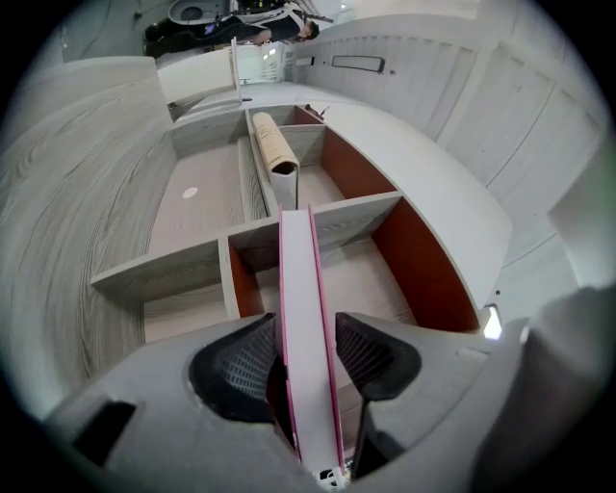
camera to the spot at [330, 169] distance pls Looks like 16 in.
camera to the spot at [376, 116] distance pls Looks like 42 in.
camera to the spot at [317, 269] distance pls Looks like 5 in.
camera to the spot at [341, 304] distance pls Looks like 10 in.
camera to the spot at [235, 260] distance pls Looks like 6 in.
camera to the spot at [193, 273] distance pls Looks like 7 in.
